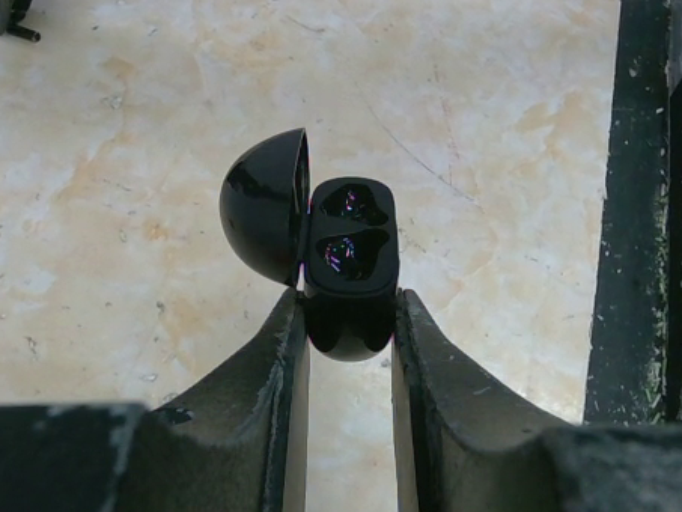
1. From where this photo was taken, how far away is the black charging case at <351, 262>? Use a full sentence.
The black charging case at <351, 262> is at a depth of 5.0 inches.
2. Which of pixel <572, 39> and pixel <527, 292> is at the front, depth-wise? Use a full sentence.
When pixel <572, 39> and pixel <527, 292> are compared by distance to the camera, the closer is pixel <527, 292>.
3. Of pixel <345, 229> and pixel <89, 192>, which sits deeper in the scene? Use a full sentence.
For pixel <345, 229> versus pixel <89, 192>, the deeper object is pixel <89, 192>.
4. Of pixel <267, 493> and pixel <479, 143>, is the latter farther from the camera?
yes
5. In three-dimensional space, how far apart are pixel <146, 300> and the black charging case at <351, 262>? Use a full sentence.
Between pixel <146, 300> and the black charging case at <351, 262>, the distance is 6.4 inches.
6. Pixel <146, 300> is how far from the camera? Use a full sentence.
The distance between the lens and pixel <146, 300> is 10.3 inches.
